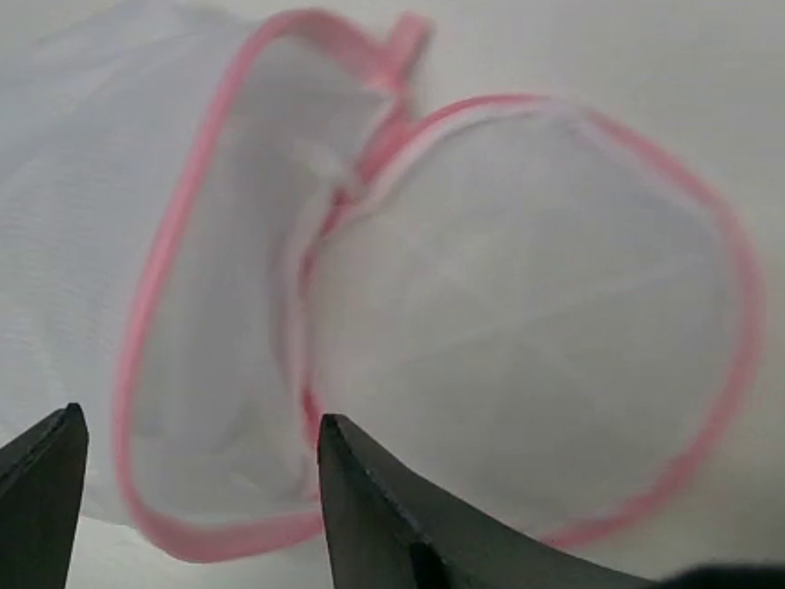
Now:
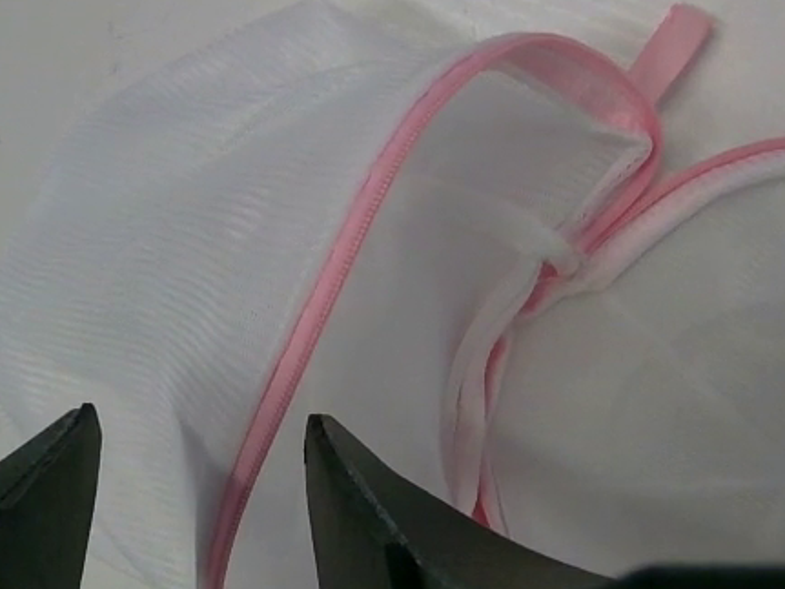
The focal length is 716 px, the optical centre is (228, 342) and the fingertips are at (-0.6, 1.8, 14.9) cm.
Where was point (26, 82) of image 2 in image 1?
out of view
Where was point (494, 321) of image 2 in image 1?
[305, 234]
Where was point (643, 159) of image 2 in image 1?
[393, 112]
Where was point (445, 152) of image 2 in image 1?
[260, 105]
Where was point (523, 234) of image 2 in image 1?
[320, 163]
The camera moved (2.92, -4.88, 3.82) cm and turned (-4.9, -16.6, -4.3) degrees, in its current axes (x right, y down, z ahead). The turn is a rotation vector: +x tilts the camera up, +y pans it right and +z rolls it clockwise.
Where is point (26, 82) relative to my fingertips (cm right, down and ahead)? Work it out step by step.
Match in image 1: out of view, so can't triangulate
Depth by eye ≈ 29.4 cm
Right of the camera = (x − centre x) × depth / focal length = (26 − 228) × 29.4 / 716 = -8.3 cm
Down from the camera = (y − centre y) × depth / focal length = (82 − 342) × 29.4 / 716 = -10.7 cm
From the fingertips = (right, down, depth) − fingertips = (-8.3, -10.7, 29.4) − (-0.6, 1.8, 14.9) = (-7.7, -12.5, 14.5) cm
Is that point where the fingertips would close? no
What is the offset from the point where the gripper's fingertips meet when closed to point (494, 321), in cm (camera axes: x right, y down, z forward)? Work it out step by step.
Match in image 1: (305, 234)
Lens distortion: small
Without the rotation = (305, 234) rotated by (4.9, 16.6, 4.3) degrees = (543, 174)
Disparity in y = 174 − 321 = -147 px
Pixels from centre = 174 − 342 = -168 px
Depth = (focal length × move down − pixels from centre × move ahead) / disparity = (716 × (-4.88) − (-168) × 3.82) / (-147) = (-3494.08 − (-641.76)) / (-147) = -2852.32 / (-147) = 19.4 cm
Right of the camera = (x − centre x) × depth / focal length = (494 − 228) × 19.4 / 716 = 7.2 cm
Down from the camera = (y − centre y) × depth / focal length = (321 − 342) × 19.4 / 716 = -0.6 cm
From the fingertips = (right, down, depth) − fingertips = (7.2, -0.6, 19.4) − (-0.6, 1.8, 14.9) = (7.8, -2.4, 4.5) cm
Is that point where the fingertips would close? no
